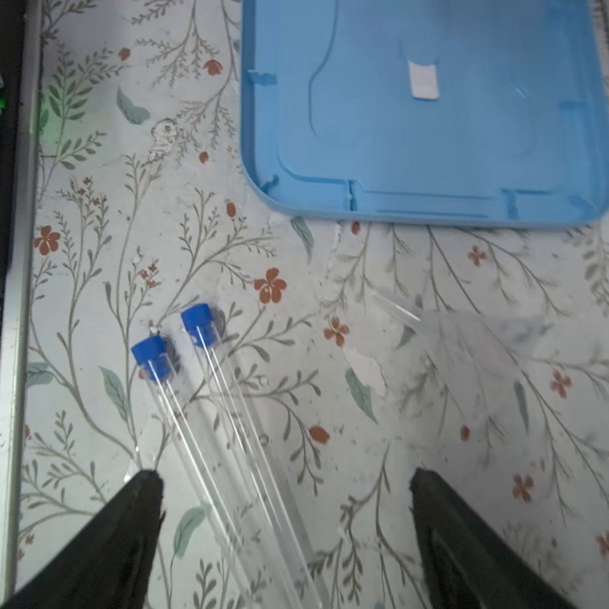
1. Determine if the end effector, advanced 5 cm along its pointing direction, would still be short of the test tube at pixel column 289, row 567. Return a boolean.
False
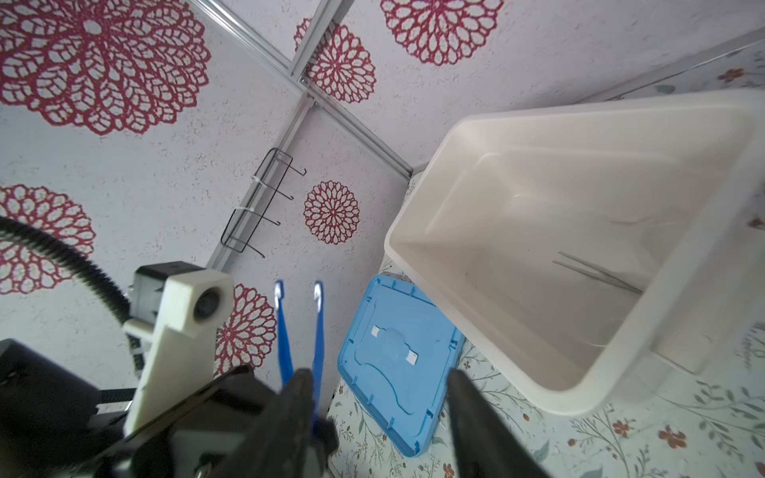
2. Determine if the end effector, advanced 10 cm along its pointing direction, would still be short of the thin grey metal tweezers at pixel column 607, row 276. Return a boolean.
True
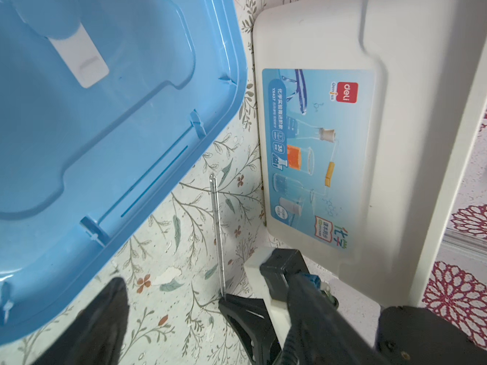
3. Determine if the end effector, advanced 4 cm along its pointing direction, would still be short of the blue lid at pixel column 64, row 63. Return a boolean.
True
